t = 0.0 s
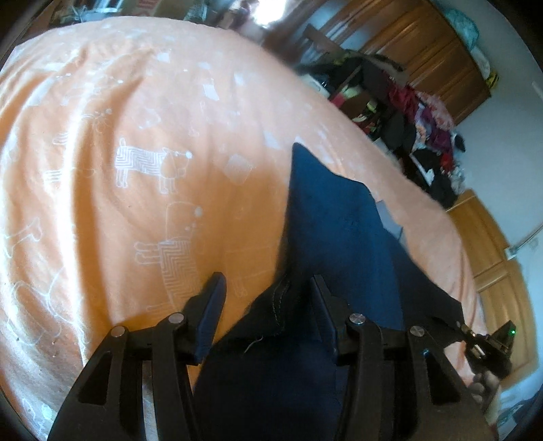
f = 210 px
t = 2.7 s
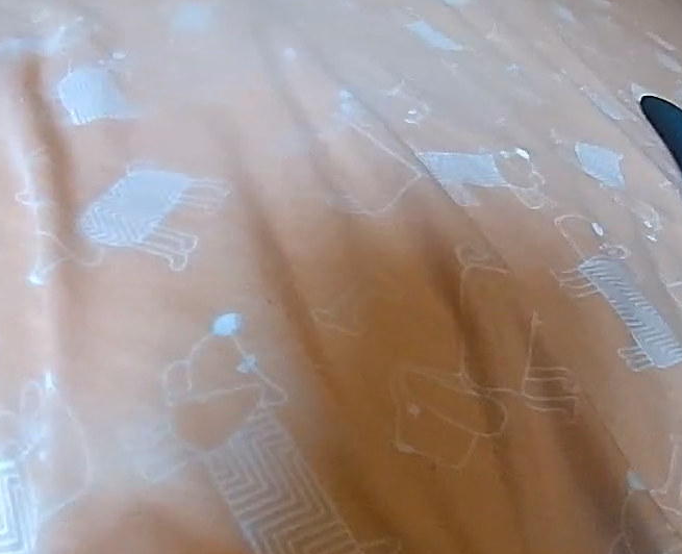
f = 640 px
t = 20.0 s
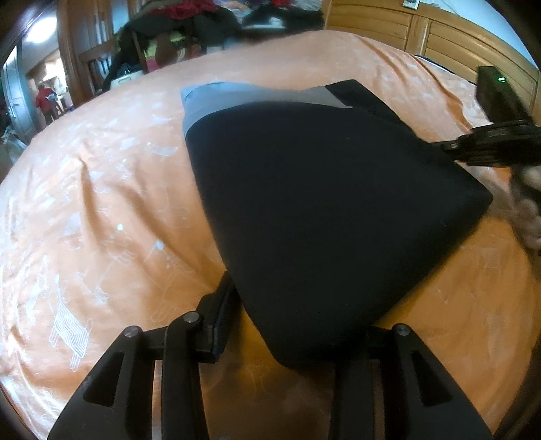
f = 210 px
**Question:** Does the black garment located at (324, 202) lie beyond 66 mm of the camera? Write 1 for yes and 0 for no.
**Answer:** 1

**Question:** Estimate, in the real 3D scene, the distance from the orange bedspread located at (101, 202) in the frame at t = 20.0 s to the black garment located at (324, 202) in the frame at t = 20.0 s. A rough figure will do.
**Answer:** About 195 mm.

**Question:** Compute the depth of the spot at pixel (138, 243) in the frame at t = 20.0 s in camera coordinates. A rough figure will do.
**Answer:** About 129 mm.

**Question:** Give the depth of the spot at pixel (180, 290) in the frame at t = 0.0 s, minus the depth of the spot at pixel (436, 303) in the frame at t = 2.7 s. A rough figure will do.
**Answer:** -68 mm.

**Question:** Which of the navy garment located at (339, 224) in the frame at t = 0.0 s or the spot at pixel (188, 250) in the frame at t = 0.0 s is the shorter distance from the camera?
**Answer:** The spot at pixel (188, 250) in the frame at t = 0.0 s.

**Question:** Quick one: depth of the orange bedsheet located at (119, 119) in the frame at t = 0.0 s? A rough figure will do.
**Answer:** About 106 mm.

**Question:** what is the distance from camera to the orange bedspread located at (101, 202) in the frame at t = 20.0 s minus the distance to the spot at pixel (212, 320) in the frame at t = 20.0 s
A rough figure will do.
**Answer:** About 77 mm.

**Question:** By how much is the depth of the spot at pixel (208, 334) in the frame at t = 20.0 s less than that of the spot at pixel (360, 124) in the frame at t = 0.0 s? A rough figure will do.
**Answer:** 1281 mm.

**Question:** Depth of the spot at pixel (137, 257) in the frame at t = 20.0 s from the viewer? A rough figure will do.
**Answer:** About 122 mm.

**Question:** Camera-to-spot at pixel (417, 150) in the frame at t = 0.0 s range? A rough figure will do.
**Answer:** About 1230 mm.

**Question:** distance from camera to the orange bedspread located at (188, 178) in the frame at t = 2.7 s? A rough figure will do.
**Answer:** About 180 mm.

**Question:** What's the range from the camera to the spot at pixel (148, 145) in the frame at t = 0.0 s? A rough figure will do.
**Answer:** About 116 mm.

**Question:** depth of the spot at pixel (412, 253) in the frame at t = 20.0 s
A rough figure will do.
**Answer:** About 84 mm.

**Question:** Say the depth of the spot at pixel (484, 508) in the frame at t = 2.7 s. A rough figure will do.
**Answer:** About 122 mm.

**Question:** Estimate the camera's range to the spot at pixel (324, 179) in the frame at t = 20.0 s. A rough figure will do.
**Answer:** About 118 mm.

